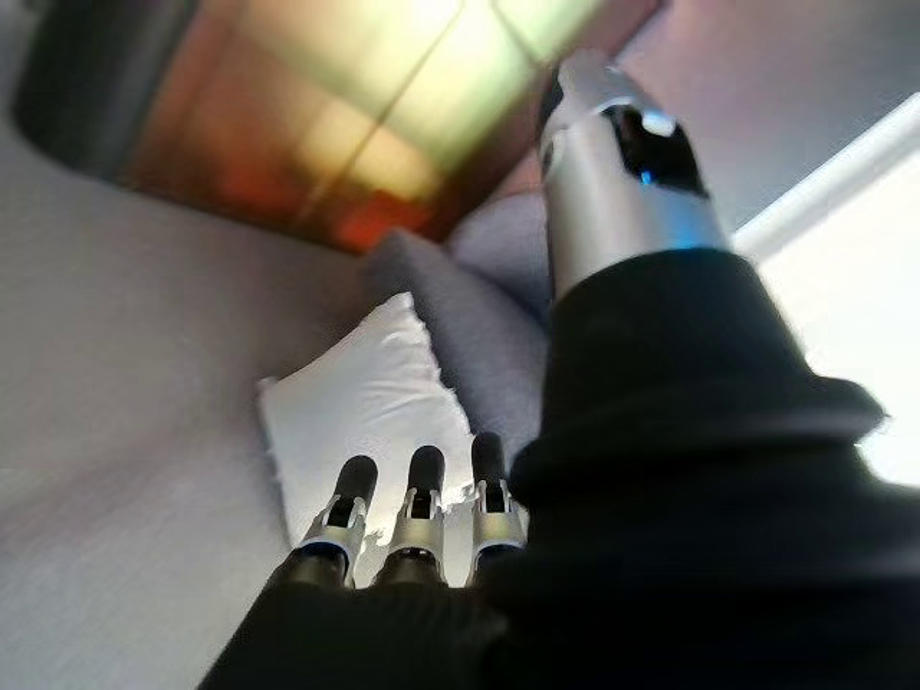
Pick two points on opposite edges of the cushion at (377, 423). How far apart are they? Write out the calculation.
Actual size ≈ 32.4 cm
Edge pixels: (278, 469), (450, 391)
Size in pixels = √((450 − 278)² + (469 − 391)²) = 189 px
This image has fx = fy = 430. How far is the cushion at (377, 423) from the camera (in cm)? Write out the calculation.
Depth = focal length × actual size ÷ size in pixels = 430 × 32.4 ÷ 189 = 73.7 cm
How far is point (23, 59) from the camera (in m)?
0.805
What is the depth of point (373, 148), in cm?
125.9
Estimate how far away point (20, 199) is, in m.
0.769
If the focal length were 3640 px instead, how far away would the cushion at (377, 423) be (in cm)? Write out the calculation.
Depth = focal length × actual size ÷ size in pixels = 3640 × 32.4 ÷ 189 = 624.0 cm
